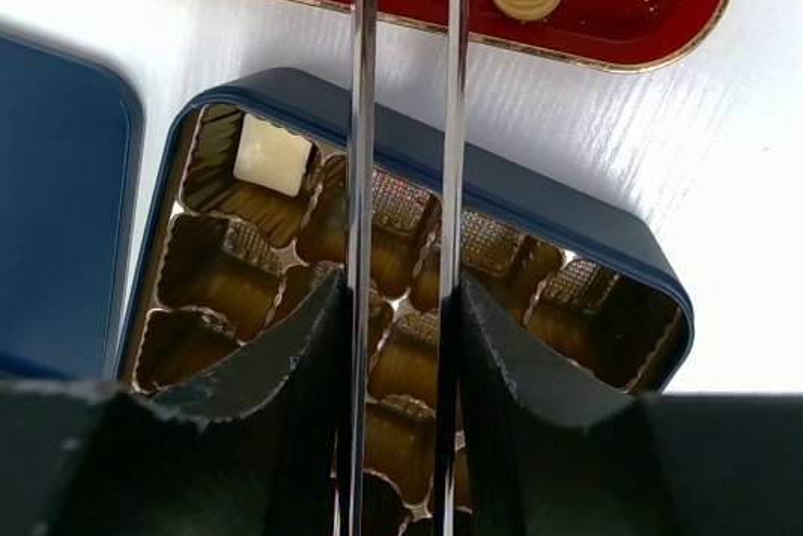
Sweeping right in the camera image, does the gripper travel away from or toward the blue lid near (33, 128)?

away from

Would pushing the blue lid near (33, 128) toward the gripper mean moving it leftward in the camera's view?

no

